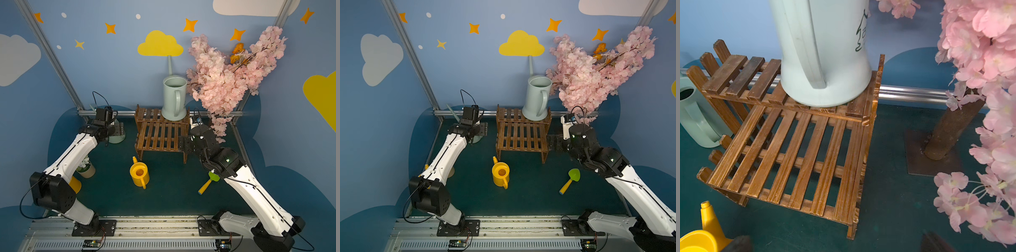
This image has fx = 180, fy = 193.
What is the distance that the fingertips are from the brown slatted shelf rack at pixel <792, 150>?
1: 0.211 m
2: 0.300 m
=> 2
